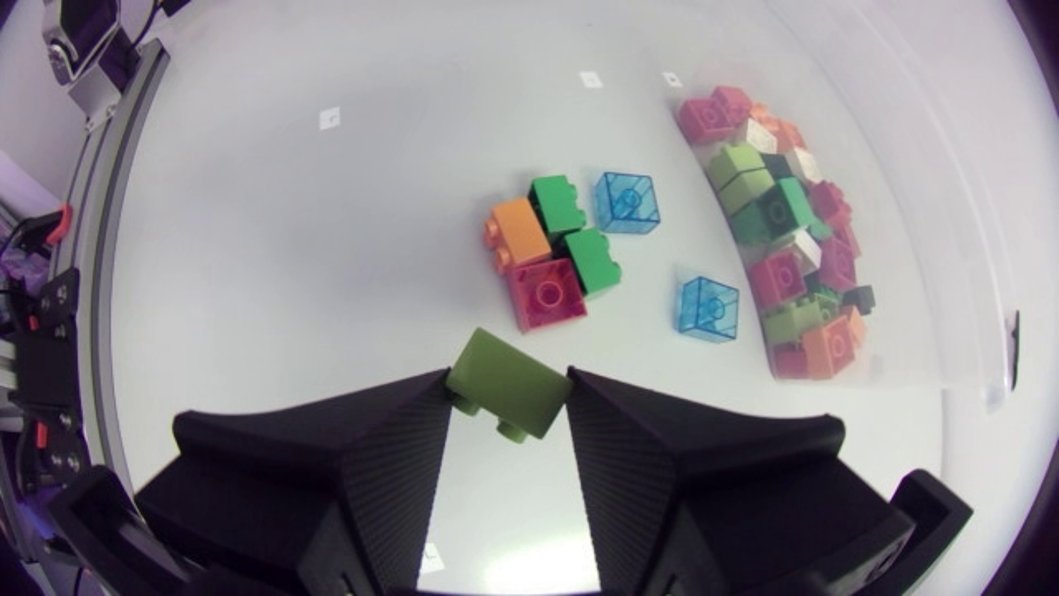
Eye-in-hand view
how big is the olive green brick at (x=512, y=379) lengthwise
1.2 inches.
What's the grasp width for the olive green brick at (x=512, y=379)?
0.7 inches.
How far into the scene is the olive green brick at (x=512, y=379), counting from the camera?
3.9 inches.
